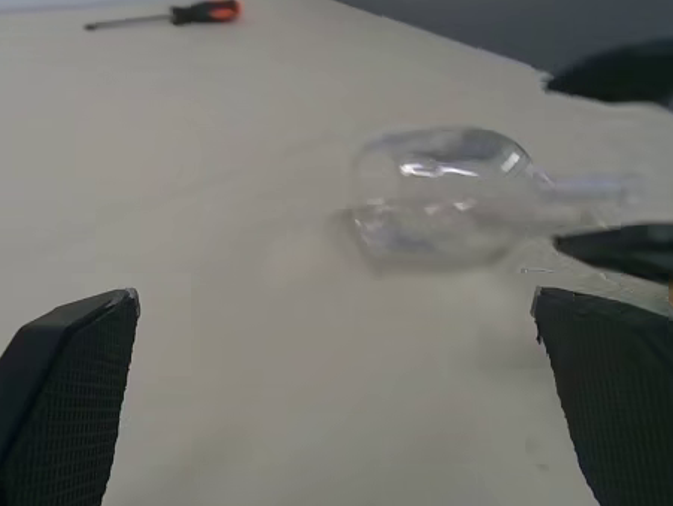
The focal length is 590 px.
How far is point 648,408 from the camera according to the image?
7.5cm

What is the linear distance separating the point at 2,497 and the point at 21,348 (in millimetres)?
19

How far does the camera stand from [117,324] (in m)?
0.090

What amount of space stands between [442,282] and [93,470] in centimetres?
24.1

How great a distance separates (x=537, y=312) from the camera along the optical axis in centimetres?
10.6

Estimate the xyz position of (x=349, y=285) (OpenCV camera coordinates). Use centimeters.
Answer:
(0.6, 1.6, 28.8)

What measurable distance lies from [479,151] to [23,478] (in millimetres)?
304

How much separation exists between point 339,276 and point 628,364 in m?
0.216

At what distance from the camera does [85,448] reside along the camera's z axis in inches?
2.97

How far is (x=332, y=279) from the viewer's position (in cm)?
28.9

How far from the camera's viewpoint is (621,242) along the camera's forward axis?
0.214 m

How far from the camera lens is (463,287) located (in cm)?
30.4

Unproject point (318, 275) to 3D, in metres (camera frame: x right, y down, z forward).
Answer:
(-0.009, 0.011, 0.290)

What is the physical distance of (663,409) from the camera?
7.2cm

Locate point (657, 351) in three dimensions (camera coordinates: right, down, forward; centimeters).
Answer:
(3.9, 1.2, 7.5)

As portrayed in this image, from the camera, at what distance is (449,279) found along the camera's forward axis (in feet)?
1.006

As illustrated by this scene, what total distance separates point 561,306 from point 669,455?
1.21 inches
